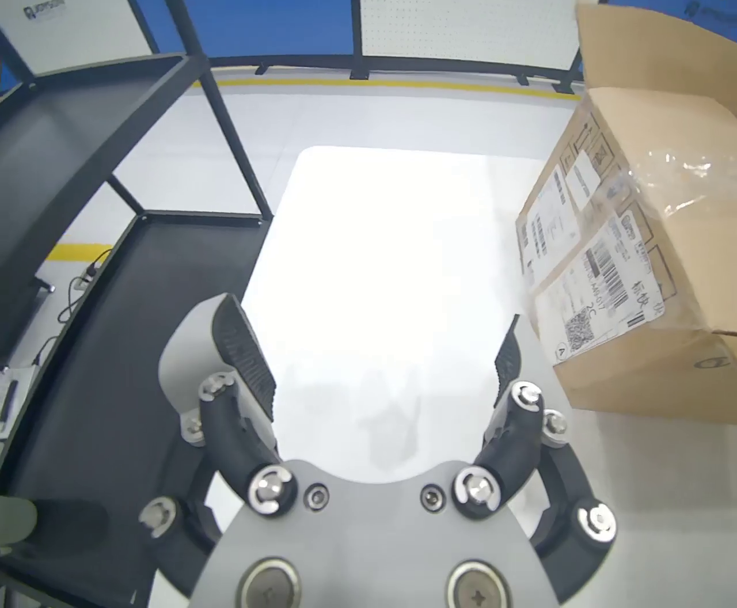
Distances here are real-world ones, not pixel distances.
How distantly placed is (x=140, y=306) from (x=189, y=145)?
1.457 m

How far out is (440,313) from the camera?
0.982 feet

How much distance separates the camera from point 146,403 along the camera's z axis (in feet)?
1.584

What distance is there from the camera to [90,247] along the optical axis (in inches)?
45.34

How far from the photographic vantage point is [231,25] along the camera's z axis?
1.682m

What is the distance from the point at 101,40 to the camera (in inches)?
66.07

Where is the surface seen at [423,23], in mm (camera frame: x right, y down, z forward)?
(298, -1797, 1652)

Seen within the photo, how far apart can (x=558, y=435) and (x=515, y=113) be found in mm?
2264

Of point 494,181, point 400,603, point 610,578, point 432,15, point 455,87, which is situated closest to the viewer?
point 400,603

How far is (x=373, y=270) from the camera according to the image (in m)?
0.327

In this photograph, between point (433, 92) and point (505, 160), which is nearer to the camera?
point (505, 160)

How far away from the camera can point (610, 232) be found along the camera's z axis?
0.615 ft

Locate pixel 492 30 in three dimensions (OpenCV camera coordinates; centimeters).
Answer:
(75.0, -177.8, 165.1)

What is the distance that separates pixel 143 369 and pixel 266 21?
2305 mm

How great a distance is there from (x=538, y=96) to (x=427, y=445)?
2.512 meters

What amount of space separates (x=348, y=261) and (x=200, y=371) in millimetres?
267

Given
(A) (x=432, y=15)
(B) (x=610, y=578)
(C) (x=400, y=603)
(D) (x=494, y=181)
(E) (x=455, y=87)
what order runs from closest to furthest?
(C) (x=400, y=603) < (B) (x=610, y=578) < (D) (x=494, y=181) < (A) (x=432, y=15) < (E) (x=455, y=87)

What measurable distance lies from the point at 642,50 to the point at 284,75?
2.452 m

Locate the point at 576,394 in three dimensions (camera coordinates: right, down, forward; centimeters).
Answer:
(15.9, 7.2, 21.4)

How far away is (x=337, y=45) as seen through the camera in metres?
1.788

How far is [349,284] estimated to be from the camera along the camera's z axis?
318 millimetres

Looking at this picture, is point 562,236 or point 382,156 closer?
point 562,236

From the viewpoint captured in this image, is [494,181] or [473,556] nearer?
[473,556]
